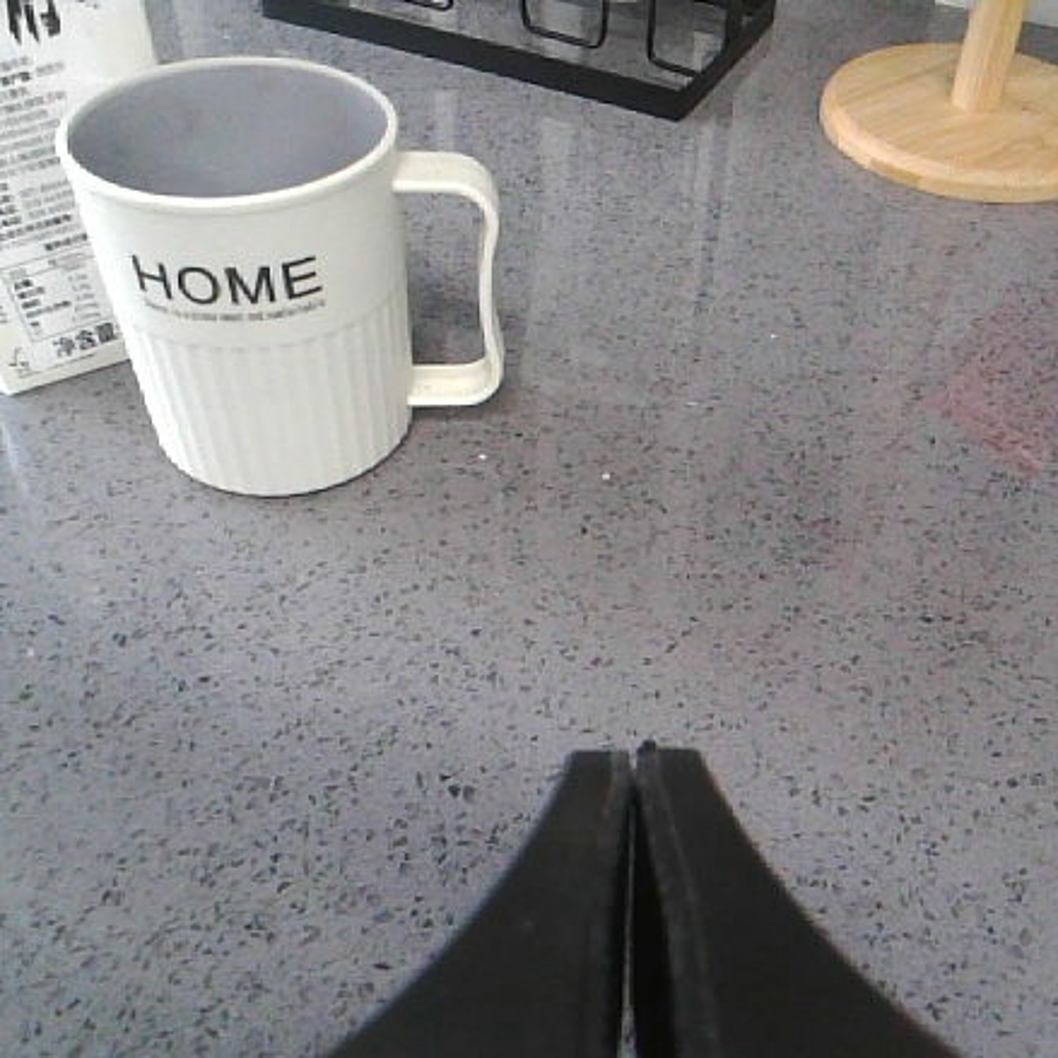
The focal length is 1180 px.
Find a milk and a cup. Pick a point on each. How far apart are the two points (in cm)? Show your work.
Milk: at (6, 169), depth ~ 32.5 cm
Cup: at (266, 266), depth ~ 29.3 cm
Difference in the image plane ~ 8.7 cm
Depth difference = 32.5 - 29.3 = 3.2 cm
Straight-line distance = sqrt(difference in the image plane**2 + depth difference**2) = sqrt(8.7**2 + 3.2**2) = 9.3 cm
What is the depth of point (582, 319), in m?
0.41
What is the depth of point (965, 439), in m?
0.38
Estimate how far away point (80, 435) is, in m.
0.36
